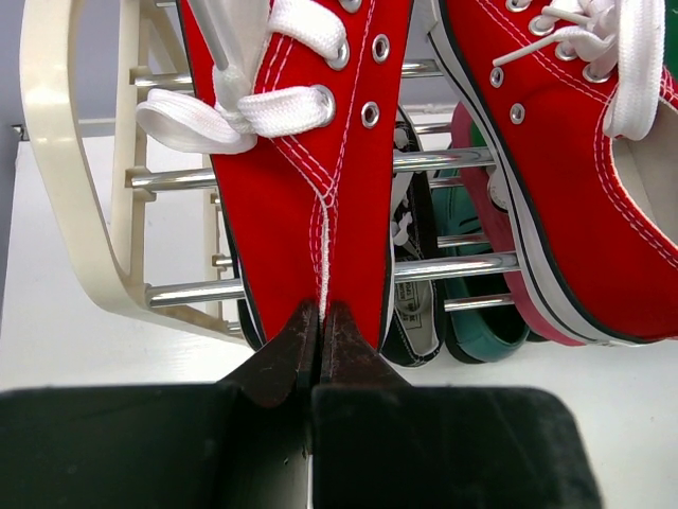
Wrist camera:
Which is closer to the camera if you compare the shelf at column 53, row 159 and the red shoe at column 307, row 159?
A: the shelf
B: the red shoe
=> B: the red shoe
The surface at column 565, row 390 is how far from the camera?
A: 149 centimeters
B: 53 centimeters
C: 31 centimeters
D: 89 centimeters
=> B: 53 centimeters
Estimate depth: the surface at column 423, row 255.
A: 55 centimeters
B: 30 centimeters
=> B: 30 centimeters
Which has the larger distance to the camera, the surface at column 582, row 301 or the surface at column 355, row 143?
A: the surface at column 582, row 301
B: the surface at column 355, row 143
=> A: the surface at column 582, row 301
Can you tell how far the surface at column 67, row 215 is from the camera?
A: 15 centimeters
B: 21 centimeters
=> A: 15 centimeters
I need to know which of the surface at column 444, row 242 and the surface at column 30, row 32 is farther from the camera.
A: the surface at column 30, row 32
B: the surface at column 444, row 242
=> B: the surface at column 444, row 242
